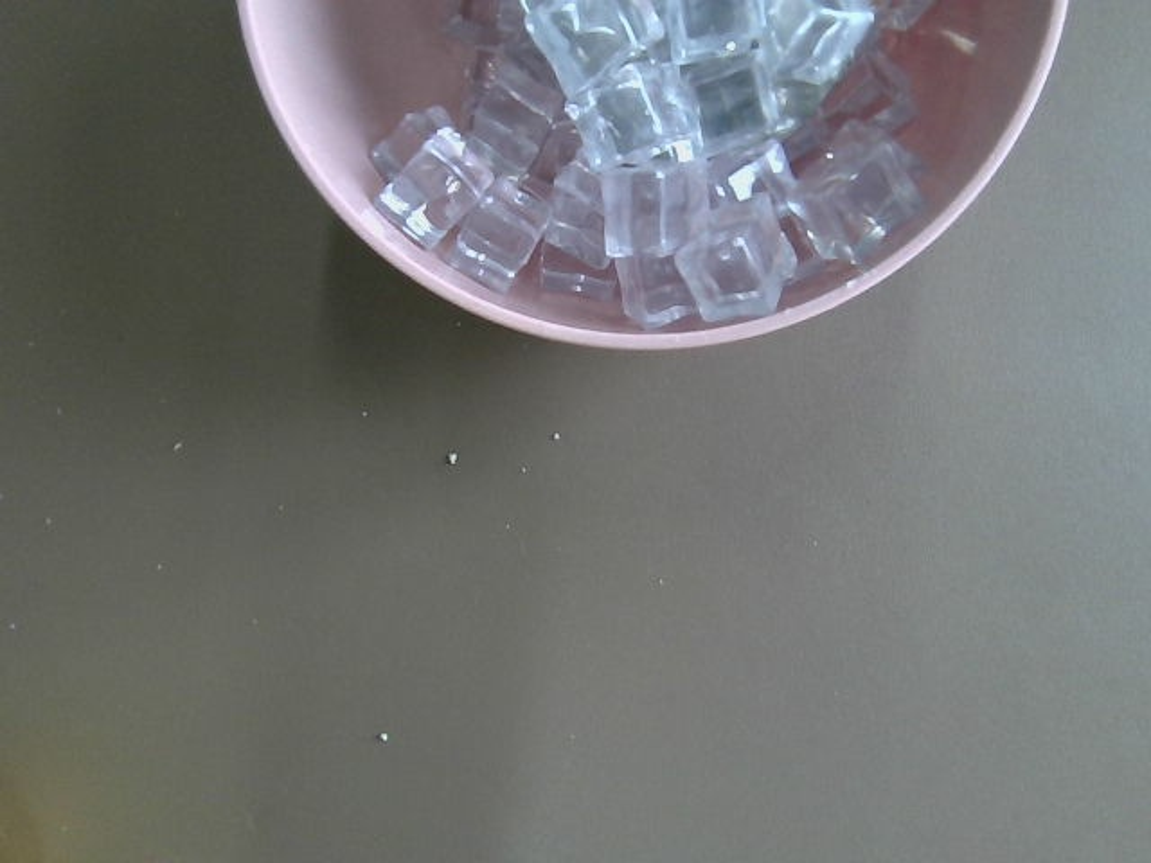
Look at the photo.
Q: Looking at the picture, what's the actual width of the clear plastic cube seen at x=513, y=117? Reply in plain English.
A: Around 0.022 m, I'd say.
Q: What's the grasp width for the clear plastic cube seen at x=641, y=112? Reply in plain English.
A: My estimate is 0.032 m.
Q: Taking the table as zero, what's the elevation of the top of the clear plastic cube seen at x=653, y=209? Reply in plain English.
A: Its top is 0.079 m up.
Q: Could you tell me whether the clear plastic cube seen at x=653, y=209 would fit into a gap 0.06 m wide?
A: Yes.
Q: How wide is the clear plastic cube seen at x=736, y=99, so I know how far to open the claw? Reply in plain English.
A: I'd say 0.021 m.
